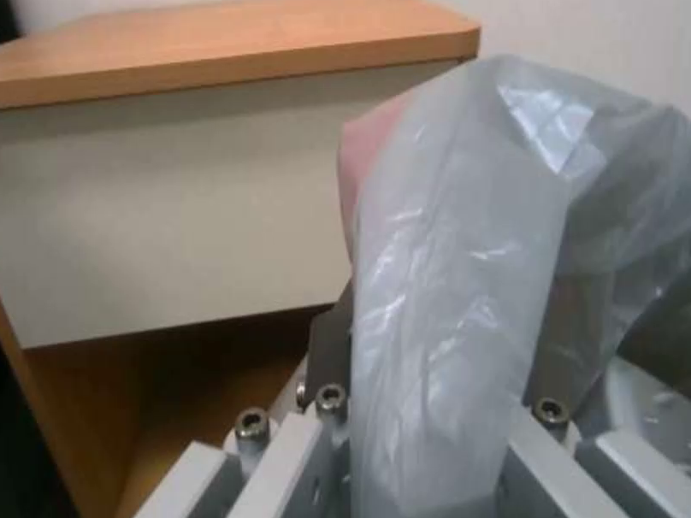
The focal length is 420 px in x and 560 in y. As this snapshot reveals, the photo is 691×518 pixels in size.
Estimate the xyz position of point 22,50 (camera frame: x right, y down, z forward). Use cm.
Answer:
(-27.3, -13.2, 35.0)

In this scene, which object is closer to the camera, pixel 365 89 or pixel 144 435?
pixel 365 89

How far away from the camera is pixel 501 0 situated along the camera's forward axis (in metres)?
0.614

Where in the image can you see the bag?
[482, 258]

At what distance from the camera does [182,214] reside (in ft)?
1.063

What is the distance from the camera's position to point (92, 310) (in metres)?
0.345

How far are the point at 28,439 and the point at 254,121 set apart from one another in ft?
1.637

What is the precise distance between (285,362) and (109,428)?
246mm

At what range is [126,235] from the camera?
325 mm

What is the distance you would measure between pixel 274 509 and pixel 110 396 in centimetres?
50.7

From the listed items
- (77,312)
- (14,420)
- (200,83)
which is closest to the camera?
(200,83)

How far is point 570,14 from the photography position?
634 mm

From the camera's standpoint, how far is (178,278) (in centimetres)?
34.4

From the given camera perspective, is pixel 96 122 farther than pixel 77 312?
No

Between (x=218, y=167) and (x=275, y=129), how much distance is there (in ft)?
0.159

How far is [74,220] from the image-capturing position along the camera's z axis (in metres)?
0.316

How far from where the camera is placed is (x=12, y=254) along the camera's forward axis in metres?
0.320

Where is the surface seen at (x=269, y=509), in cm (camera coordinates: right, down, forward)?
(-1.4, 3.4, 7.4)
